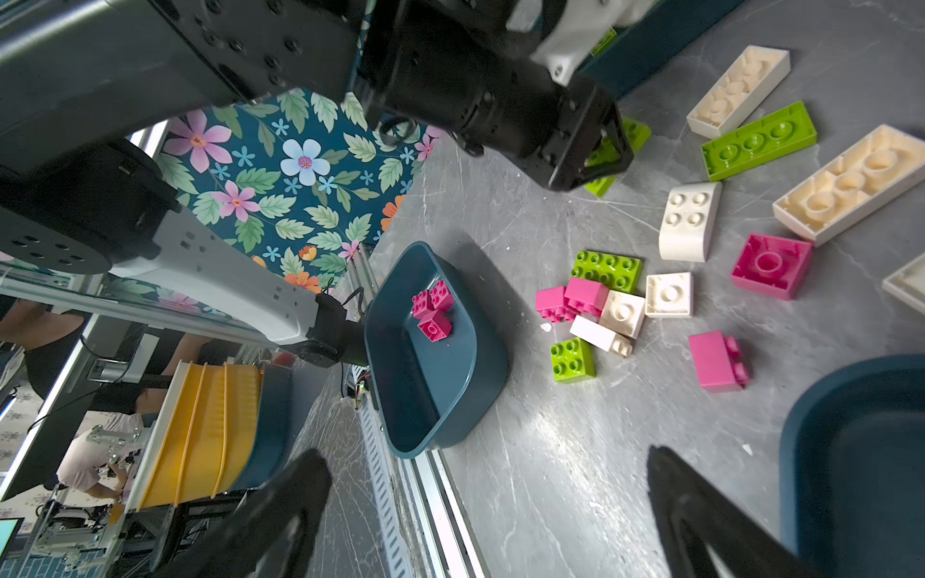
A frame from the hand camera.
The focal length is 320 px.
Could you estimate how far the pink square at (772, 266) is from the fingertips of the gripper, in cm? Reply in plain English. From the fingertips, the distance to the pink square at (772, 266) comes to 23.4 centimetres.
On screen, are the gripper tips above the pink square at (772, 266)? No.
